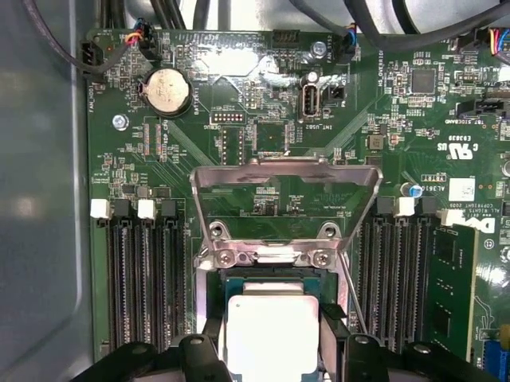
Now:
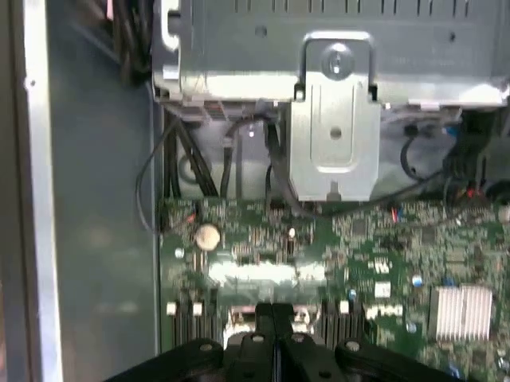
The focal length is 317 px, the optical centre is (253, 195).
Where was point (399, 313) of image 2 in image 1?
[489, 231]
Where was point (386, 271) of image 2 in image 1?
[468, 156]
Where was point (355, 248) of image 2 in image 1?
[417, 118]
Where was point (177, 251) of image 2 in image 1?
[116, 118]
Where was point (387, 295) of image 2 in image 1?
[470, 199]
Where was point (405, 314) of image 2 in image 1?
[498, 233]
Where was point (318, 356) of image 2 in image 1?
on the gripper
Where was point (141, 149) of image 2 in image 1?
out of view
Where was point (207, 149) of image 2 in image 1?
out of view
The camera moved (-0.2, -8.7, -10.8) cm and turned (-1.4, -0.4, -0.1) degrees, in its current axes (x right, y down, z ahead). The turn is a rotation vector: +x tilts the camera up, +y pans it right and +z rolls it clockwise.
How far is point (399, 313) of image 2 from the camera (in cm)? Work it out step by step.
In image 1: (489, 231)
Lens distortion: small
Corrected for the turn = (489, 231) rotated by (1.4, 0.4, 0.1) degrees = (492, 224)
Shift in x = 492 - 399 = 93 px
Pixels from centre = 492 - 253 = 239 px
Depth = (focal length × move right - pixels from centre × move ahead) / shift = (317 × (-0.2) - 239 × (-10.8)) / 93 = (-63.4 - (-2581.2)) / 93 = 2517.8 / 93 = 27.1 cm
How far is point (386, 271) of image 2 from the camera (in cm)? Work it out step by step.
In image 1: (468, 156)
Lens distortion: small
Corrected for the turn = (468, 156) rotated by (1.4, 0.4, 0.1) degrees = (472, 148)
Shift in y = 148 - 271 = -123 px
Pixels from centre = 148 - 195 = -47 px
Depth = (focal length × move down - pixels from centre × move ahead) / shift = (317 × (-8.7) - (-47) × (-10.8)) / (-123) = (-2757.9 - 507.6) / (-123) = -3265.5 / (-123) = 26.5 cm
